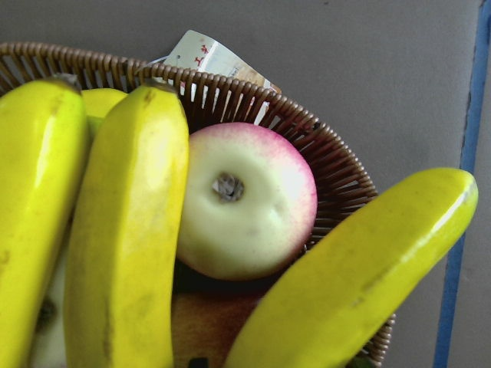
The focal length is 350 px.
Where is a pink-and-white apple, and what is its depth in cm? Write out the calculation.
Location: (249, 212)
Edges: (241, 280), (258, 126)
Apparent size = sqrt((258 - 241)**2 + (280 - 126)**2) = 155 px
Actual size ~ 7.1 cm
Depth = focal length * actual size / apparent size = 350 * 7.1 / 155 = 16.0 cm
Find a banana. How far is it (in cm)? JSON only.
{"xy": [327, 304], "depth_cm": 11.1}
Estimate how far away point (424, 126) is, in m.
0.24
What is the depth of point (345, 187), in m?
0.20
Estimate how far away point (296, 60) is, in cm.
23.3
